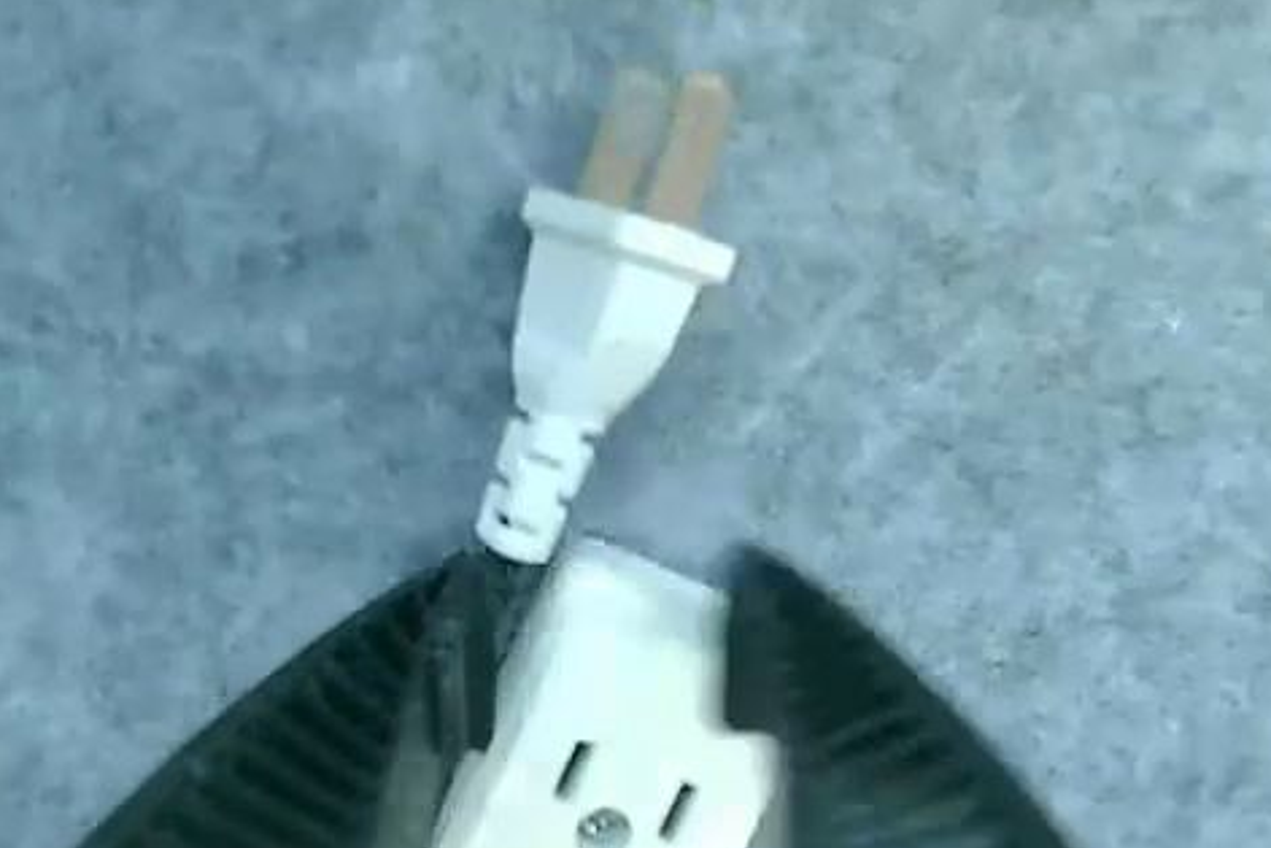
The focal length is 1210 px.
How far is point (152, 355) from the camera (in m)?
0.137
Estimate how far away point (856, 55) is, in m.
0.137
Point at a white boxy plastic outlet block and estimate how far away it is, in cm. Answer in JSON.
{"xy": [600, 830], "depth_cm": 12.6}
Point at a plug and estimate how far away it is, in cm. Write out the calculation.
Pixel: (616, 276)
Edges: (527, 262), (668, 352)
Apparent size = sqrt((668 - 527)^2 + (352 - 262)^2) = 167 px
True size: about 1.8 cm
Distance from the camera = focal length * true size / apparent size = 1210 * 1.8 / 167 = 13.0 cm
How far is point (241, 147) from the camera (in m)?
0.135
